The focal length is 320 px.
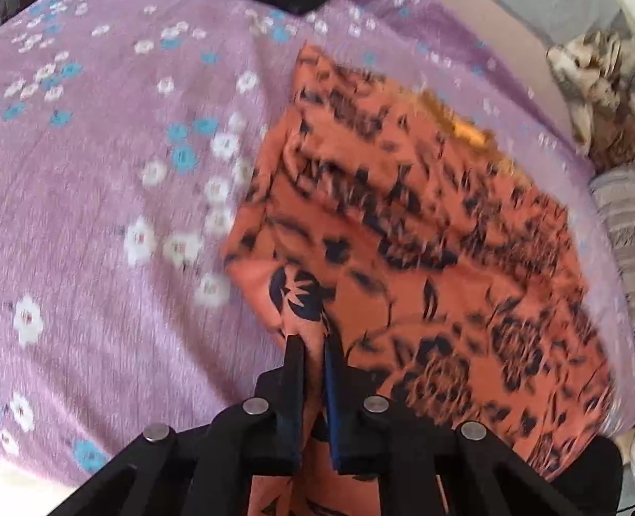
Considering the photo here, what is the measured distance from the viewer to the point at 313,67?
274 millimetres

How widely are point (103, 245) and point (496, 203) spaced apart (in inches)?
14.24

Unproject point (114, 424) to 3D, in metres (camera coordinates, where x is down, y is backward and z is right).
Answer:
(0.084, -0.121, -0.102)

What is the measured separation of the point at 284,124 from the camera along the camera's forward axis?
0.749 ft

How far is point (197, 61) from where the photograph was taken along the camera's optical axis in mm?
255

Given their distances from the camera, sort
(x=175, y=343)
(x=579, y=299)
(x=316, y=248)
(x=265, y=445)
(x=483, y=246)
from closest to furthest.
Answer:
1. (x=265, y=445)
2. (x=175, y=343)
3. (x=316, y=248)
4. (x=483, y=246)
5. (x=579, y=299)

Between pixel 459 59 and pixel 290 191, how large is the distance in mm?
581

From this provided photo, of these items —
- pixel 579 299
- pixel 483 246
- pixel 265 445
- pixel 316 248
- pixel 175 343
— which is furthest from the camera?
pixel 579 299

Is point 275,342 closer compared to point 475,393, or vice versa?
point 275,342

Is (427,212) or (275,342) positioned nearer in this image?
(275,342)

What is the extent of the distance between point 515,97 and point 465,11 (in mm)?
222

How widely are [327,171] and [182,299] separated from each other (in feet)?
0.419

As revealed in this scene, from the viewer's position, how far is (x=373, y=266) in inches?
8.34

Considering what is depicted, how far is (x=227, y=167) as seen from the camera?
8.24 inches

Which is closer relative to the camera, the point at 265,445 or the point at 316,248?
the point at 265,445

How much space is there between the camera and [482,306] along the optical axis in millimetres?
236

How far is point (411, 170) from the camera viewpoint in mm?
274

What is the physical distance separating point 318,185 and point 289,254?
0.058 metres

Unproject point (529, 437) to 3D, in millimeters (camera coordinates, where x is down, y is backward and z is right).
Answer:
(160, -206, 192)

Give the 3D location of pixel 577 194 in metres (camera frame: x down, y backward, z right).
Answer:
(-0.154, -0.564, 0.627)

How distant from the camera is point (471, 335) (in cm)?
21.9

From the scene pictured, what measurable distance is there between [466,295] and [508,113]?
543mm

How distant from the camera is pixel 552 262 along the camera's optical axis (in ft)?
1.050
